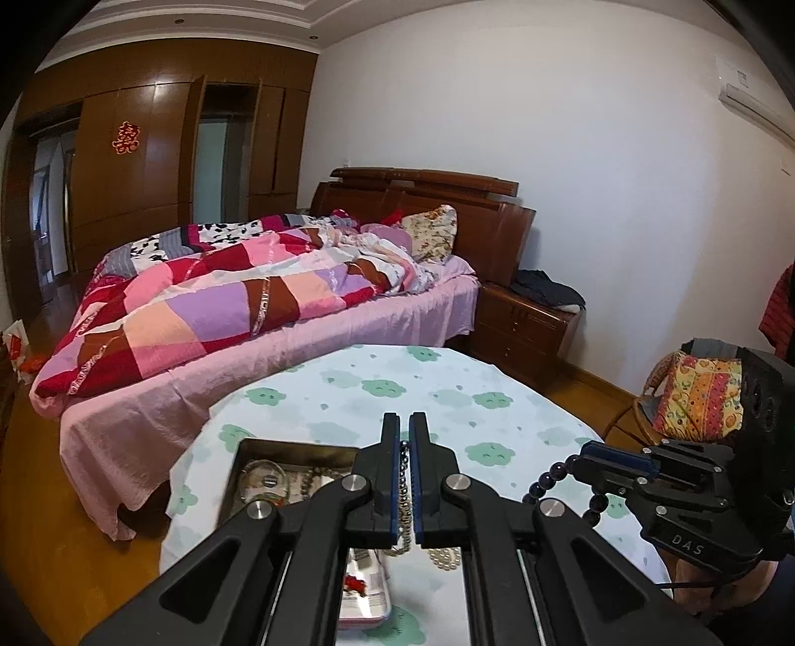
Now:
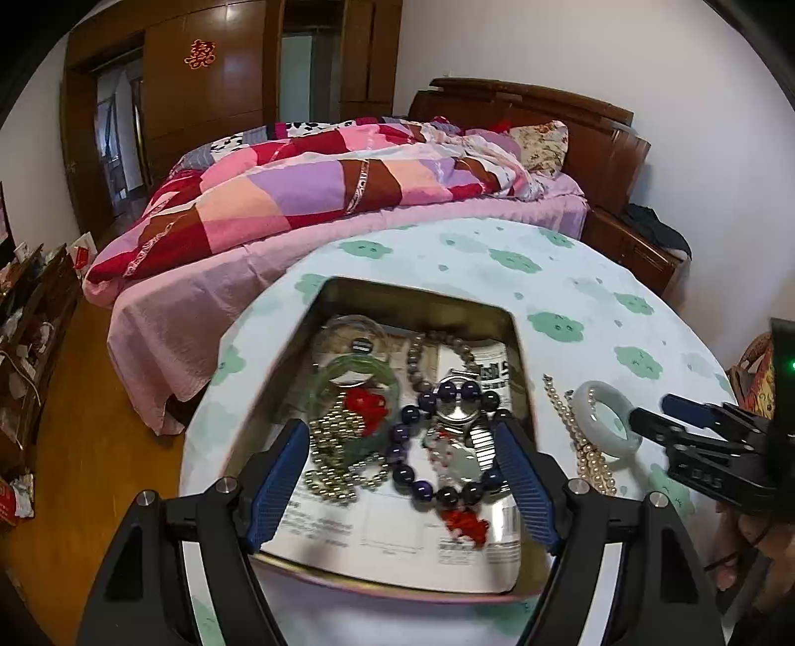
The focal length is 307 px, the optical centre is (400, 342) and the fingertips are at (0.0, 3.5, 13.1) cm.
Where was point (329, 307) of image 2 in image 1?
[245, 455]
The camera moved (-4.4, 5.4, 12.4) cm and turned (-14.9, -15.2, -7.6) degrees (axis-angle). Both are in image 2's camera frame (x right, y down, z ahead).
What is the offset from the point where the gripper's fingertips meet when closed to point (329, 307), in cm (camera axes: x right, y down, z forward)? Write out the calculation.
Same point in image 1: (245, 455)
Lens distortion: too large to triangulate
Estimated depth ≈ 24.2 cm
Right of the camera = (x − centre x) × depth ÷ focal length = (329 − 400) × 24.2 ÷ 307 = -5.6 cm
Down from the camera = (y − centre y) × depth ÷ focal length = (307 − 342) × 24.2 ÷ 307 = -2.8 cm
From the fingertips = (right, down, depth) − fingertips = (-5.6, -2.8, 24.2) − (0.0, 3.5, 13.1) = (-5.6, -6.3, 11.1) cm
Between the fingers? no
